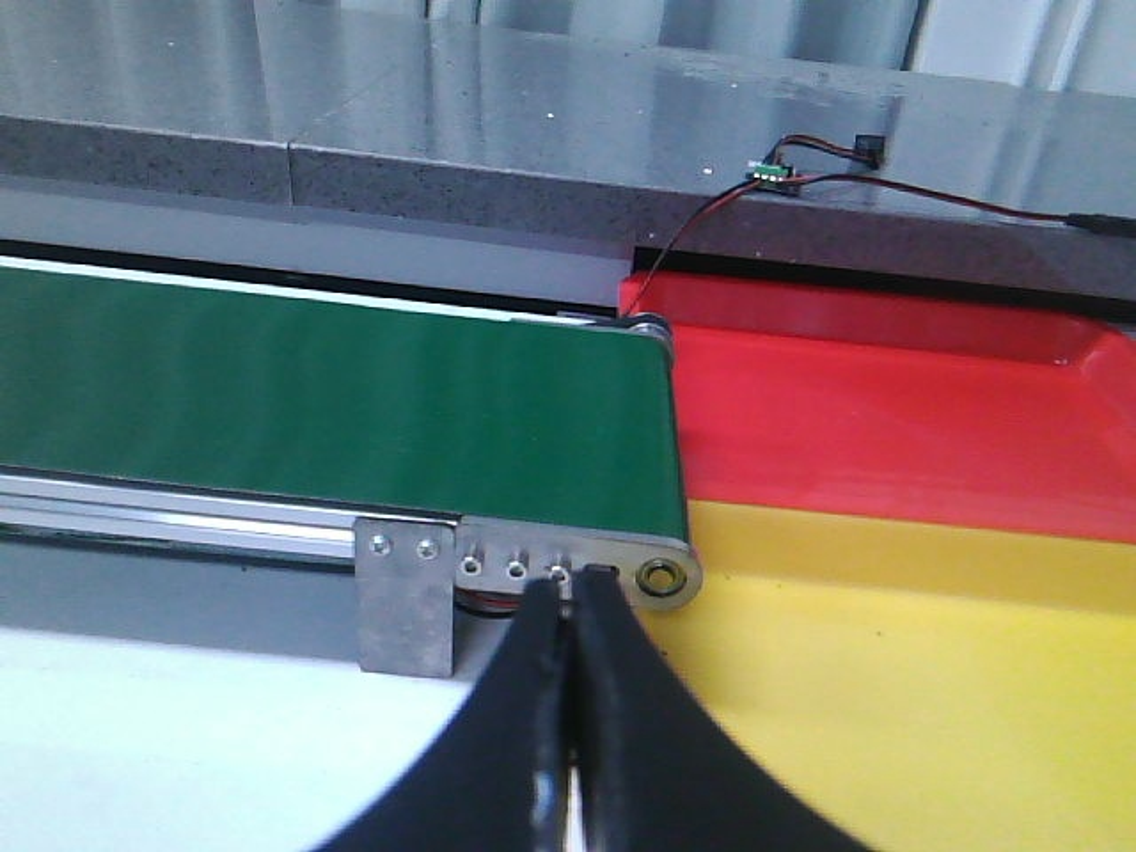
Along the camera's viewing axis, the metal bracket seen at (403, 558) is 29.2 cm out.
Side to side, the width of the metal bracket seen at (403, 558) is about 3.2 cm.
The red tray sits 52.0 cm from the camera.
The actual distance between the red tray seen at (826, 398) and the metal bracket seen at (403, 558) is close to 31.5 cm.
